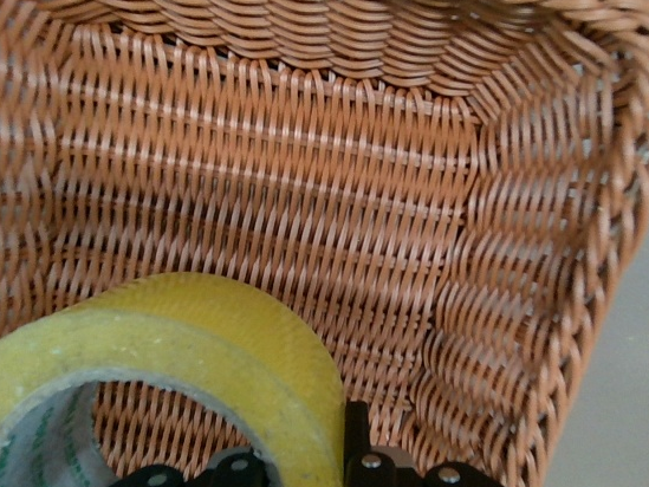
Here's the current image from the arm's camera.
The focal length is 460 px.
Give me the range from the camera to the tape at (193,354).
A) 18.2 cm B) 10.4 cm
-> B)
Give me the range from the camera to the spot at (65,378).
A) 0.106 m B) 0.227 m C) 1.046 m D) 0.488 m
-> A)
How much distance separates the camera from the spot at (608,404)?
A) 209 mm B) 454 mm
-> A)
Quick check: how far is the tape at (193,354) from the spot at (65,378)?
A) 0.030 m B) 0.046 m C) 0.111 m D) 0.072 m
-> A)
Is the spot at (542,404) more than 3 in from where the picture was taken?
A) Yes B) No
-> A)
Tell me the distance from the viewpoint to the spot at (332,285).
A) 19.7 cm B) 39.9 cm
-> A)
